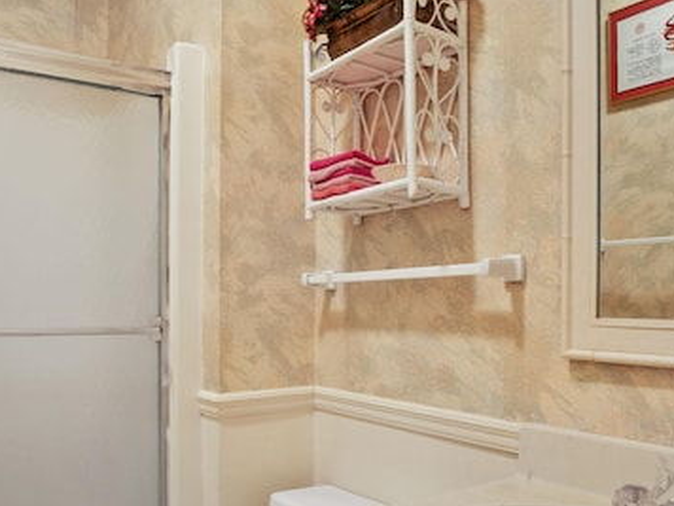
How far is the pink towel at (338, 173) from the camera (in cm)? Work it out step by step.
Opposite edges: (311, 175), (373, 170)
Physical size ≈ 13.8 cm
Size in the image = sqrt((373 - 311)^2 + (175 - 170)^2) = 62 px
Focal length ≈ 620 px
Distance = focal length * physical size / size in the image = 620 * 13.8 / 62 = 138.0 cm
